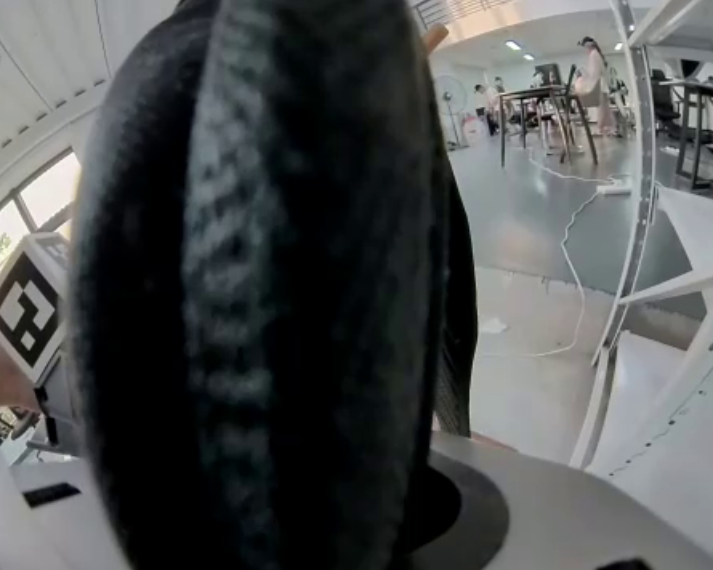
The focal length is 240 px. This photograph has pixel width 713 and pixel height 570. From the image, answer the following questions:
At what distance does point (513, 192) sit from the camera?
5.232 feet

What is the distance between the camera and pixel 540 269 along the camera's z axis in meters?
0.85

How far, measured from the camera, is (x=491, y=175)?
7.034 feet

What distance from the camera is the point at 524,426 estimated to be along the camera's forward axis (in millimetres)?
650

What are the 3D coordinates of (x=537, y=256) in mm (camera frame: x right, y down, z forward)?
(766, -129, 919)

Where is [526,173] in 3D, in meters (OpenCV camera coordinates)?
(1.534, -1.011, 1.901)

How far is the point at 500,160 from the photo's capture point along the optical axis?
8.259 feet

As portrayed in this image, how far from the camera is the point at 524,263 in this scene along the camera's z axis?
3.010 ft

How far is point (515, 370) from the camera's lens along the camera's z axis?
0.83 metres

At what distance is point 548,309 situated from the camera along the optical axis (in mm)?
830

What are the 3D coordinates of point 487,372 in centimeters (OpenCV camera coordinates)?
(52.6, 33.3, 87.0)

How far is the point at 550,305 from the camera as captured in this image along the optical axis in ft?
2.68
